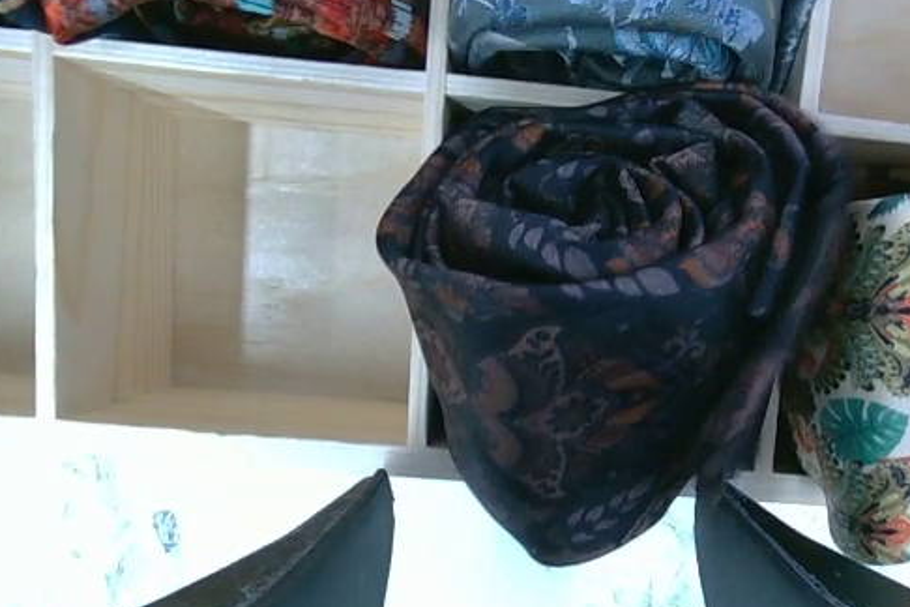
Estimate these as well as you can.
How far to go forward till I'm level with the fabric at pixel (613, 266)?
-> 8mm
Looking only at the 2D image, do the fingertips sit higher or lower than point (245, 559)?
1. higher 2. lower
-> 1. higher
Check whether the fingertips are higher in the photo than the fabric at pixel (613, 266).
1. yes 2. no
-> 2. no
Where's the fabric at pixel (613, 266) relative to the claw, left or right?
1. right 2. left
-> 1. right
